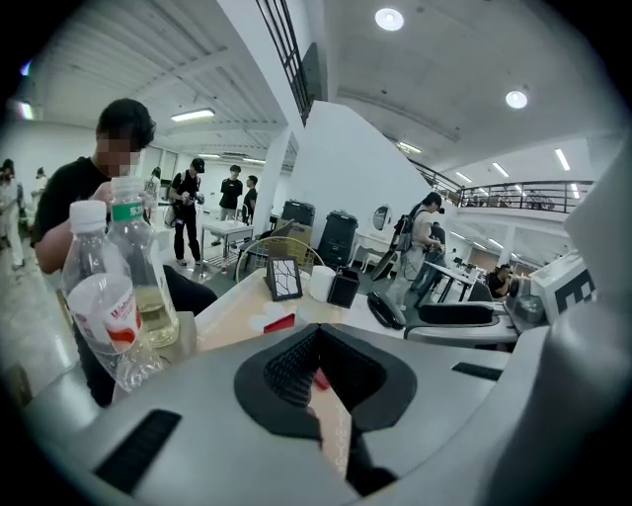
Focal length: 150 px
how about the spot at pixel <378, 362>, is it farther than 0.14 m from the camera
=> no
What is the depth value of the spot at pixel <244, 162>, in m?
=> 3.90
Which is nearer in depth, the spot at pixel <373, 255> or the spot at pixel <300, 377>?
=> spot at pixel <300, 377>
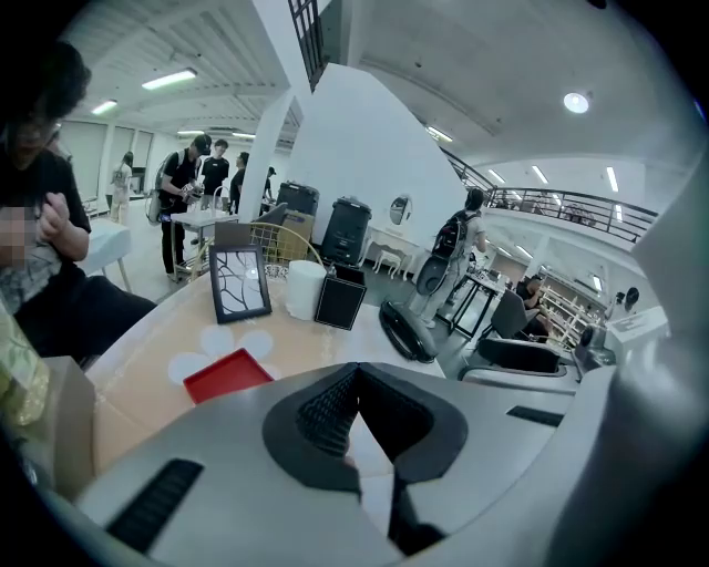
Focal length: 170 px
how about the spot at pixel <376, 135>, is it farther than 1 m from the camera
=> yes
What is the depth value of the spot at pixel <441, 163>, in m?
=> 2.67
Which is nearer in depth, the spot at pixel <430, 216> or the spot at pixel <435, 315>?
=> spot at pixel <435, 315>
